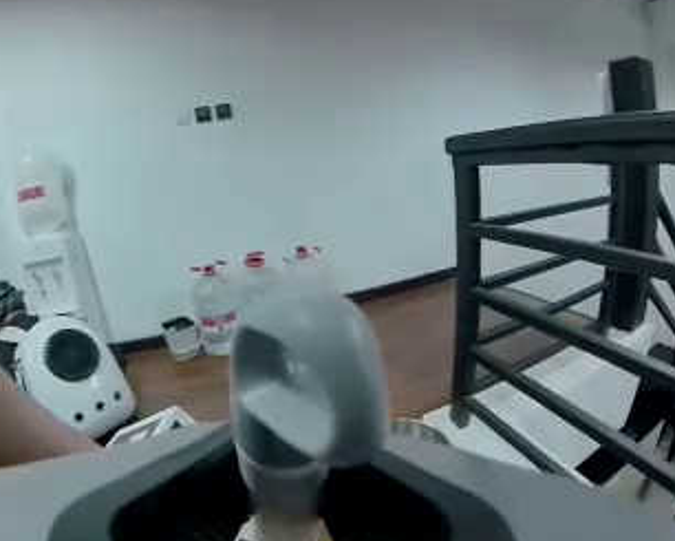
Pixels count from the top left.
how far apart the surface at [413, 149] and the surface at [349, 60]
approximately 0.69 meters
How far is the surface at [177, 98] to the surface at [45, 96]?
approximately 0.77 meters
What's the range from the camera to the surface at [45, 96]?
approximately 1.27 meters
